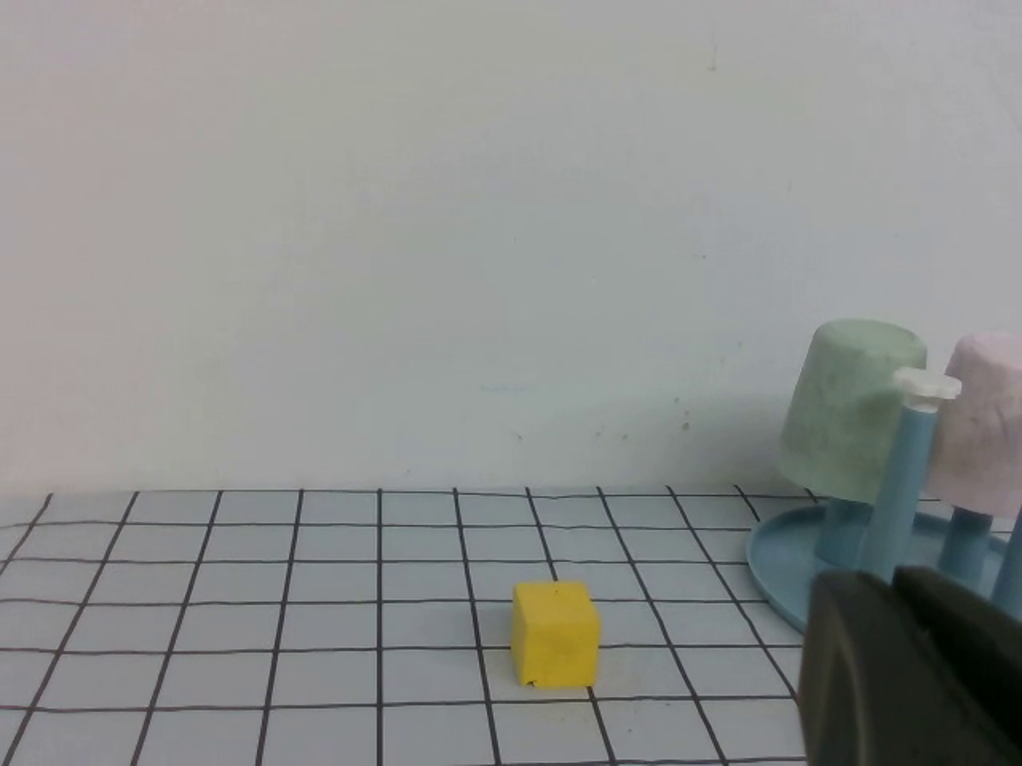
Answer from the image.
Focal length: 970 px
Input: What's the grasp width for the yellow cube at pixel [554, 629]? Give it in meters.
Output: 0.040 m
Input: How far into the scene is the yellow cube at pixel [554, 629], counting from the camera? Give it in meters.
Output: 0.443 m
